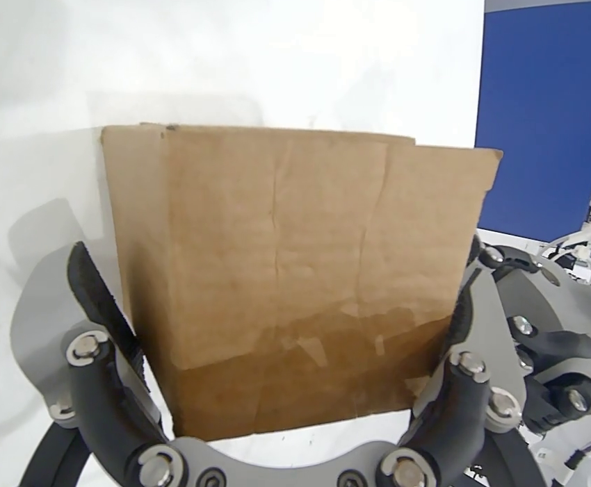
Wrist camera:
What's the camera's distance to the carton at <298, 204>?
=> Around 8cm
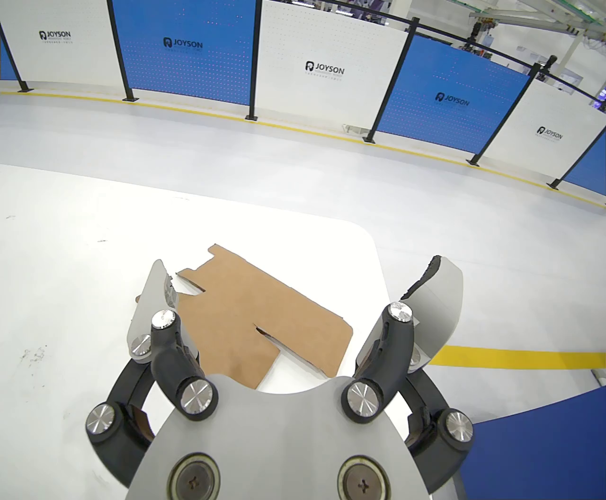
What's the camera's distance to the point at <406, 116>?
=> Around 240cm
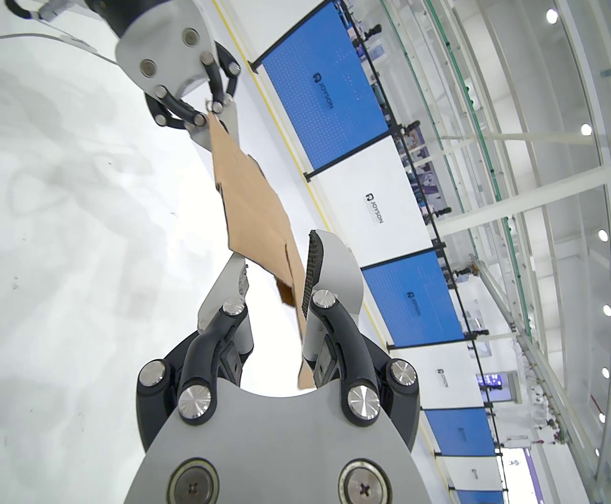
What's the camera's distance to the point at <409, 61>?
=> Around 352cm
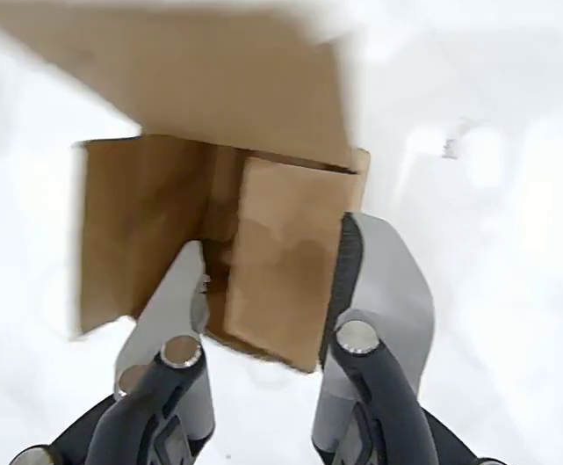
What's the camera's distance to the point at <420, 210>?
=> Around 21cm
